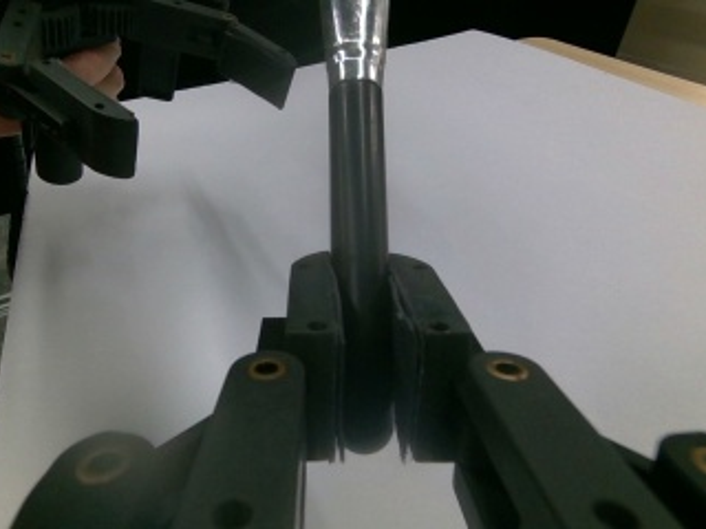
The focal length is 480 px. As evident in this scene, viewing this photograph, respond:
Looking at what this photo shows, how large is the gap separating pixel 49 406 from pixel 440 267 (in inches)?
7.70

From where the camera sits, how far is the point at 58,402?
0.196 meters

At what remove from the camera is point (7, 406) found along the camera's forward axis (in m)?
0.192

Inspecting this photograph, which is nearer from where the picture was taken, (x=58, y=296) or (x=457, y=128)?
(x=58, y=296)

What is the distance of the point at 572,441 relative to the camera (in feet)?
0.184

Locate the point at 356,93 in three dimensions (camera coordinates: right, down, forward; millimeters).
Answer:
(0, -31, 87)

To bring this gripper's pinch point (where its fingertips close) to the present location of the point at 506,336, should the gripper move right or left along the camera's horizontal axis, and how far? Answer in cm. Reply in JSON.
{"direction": "right", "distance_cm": 6.8}

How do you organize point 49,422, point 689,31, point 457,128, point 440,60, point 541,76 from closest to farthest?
1. point 49,422
2. point 457,128
3. point 541,76
4. point 440,60
5. point 689,31

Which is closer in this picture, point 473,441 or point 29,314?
point 473,441

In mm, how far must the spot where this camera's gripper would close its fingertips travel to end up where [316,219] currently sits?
190

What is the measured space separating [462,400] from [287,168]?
299 millimetres

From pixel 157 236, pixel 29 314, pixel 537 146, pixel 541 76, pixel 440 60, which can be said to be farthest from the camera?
pixel 440 60

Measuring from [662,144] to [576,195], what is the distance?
3.80 inches

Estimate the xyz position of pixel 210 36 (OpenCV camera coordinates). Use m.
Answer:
(-0.066, -0.105, 0.215)

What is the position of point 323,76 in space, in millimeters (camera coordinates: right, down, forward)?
(-32, -195, 493)

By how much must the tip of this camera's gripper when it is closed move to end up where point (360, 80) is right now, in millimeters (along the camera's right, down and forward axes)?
(2, -40, -25)

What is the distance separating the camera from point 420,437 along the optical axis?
2.98 inches

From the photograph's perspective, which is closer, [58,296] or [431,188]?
[58,296]

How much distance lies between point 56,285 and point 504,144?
0.311m

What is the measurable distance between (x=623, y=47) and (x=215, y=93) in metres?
1.507

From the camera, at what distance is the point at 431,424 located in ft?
0.246

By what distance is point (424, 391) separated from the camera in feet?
0.240

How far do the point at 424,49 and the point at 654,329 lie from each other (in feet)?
1.370

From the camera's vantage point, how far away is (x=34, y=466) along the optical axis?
173 millimetres

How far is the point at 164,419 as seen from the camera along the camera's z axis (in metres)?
0.191

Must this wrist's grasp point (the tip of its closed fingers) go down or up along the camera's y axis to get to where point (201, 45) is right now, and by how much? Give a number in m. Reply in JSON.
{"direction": "up", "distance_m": 0.108}

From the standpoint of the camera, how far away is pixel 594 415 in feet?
0.622
